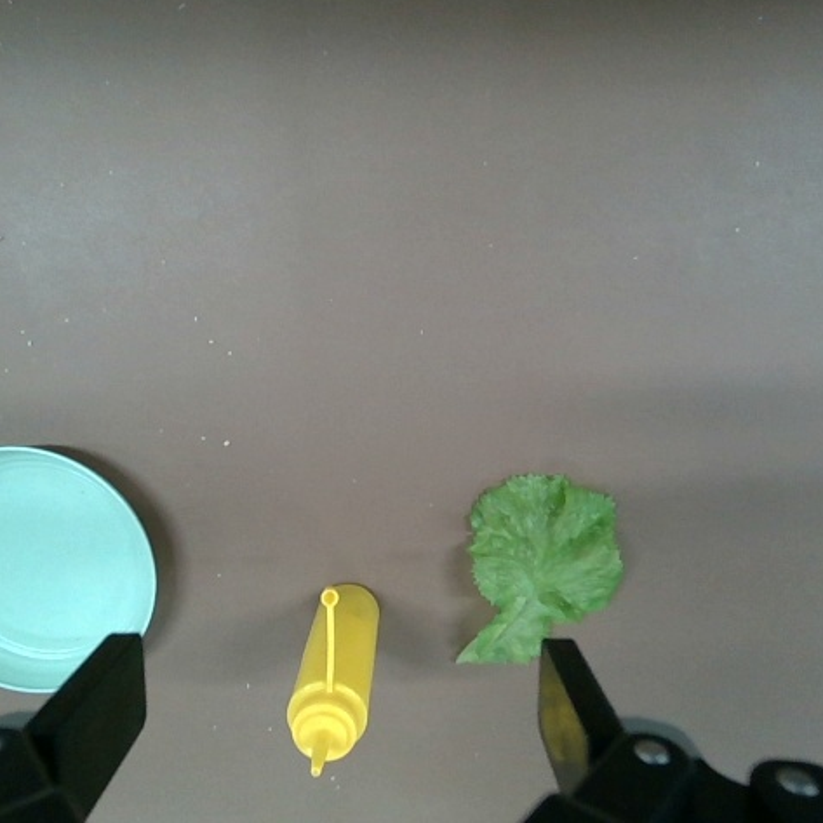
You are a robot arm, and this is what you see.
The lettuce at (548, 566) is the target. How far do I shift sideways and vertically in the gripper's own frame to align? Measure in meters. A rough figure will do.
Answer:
right by 0.13 m; down by 0.10 m
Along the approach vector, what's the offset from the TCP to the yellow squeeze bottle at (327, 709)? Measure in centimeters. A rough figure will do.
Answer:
~20 cm
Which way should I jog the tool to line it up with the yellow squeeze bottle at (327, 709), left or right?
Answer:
left
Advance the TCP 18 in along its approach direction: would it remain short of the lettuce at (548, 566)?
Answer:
no
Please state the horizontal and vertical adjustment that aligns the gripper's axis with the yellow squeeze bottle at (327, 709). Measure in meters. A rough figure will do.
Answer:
left by 0.02 m; down by 0.14 m
